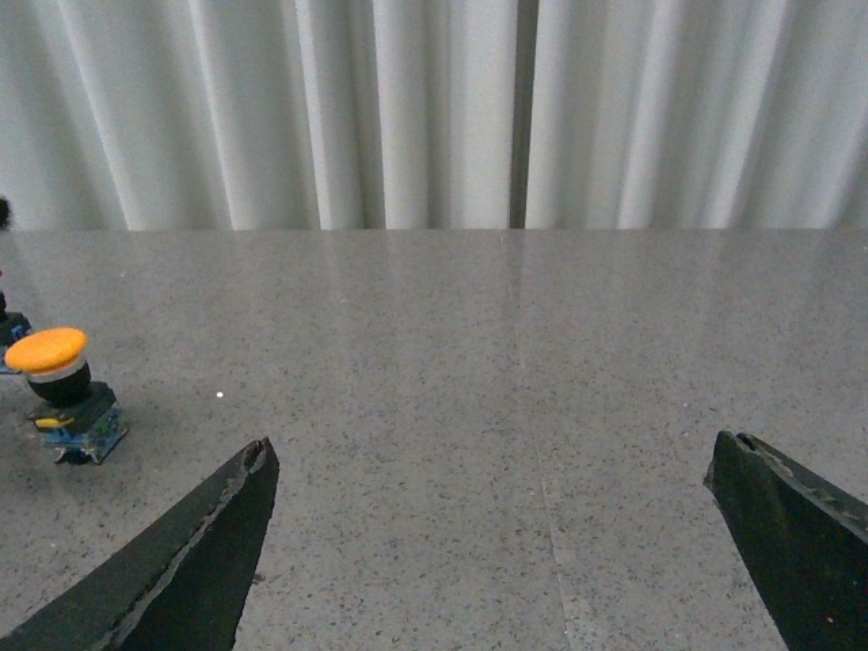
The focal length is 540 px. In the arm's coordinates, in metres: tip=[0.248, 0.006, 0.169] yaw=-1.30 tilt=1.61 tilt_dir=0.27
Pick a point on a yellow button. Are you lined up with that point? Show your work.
Yellow button: pixel (46, 351)
Going straight down, the gripper lands: below the picture
Error right in the picture ≈ -0.220 m
Error up in the picture ≈ 0.173 m
Picture right, in the arm's axes = (cos(yaw), sin(yaw)) = (cos(-1.30), sin(-1.30)) = (0.267, -0.964)
Picture up, in the arm's axes = (-sin(yaw), cos(yaw)) = (0.964, 0.267)
Move = error right × picture right + error up × picture up = -0.220 × (0.267, -0.964) + 0.173 × (0.964, 0.267) = (0.108, 0.258) m
Target = tip + move = (0.248, 0.006) + (0.108, 0.258) = (0.356, 0.264) m
Length of the move = √(0.108² + 0.258²) = 0.280 m
Lined up (within 0.02 m)? 0.280 ≥ 0.02, so no
